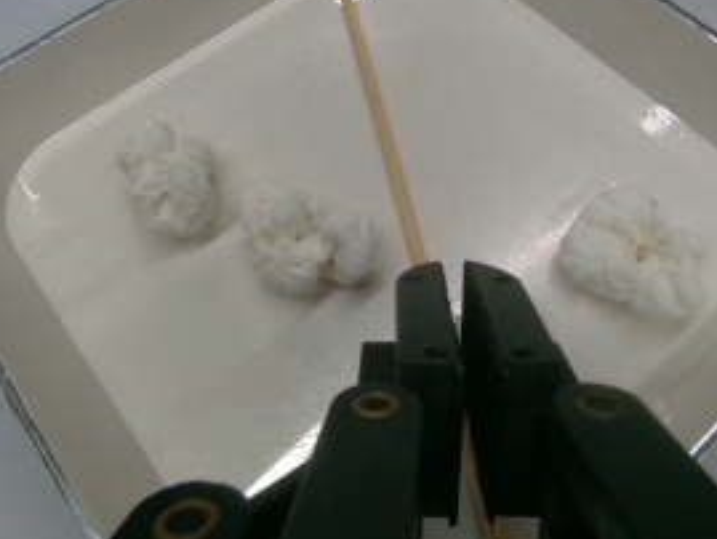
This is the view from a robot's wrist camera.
The camera is separated from the spot at [315, 4] by 155 mm.
The spot at [611, 444] appears at a camera distance of 60 mm.
The spot at [59, 334] is at a depth of 121 mm.
In this image, the depth of the spot at [302, 244] is roughly 115 mm.
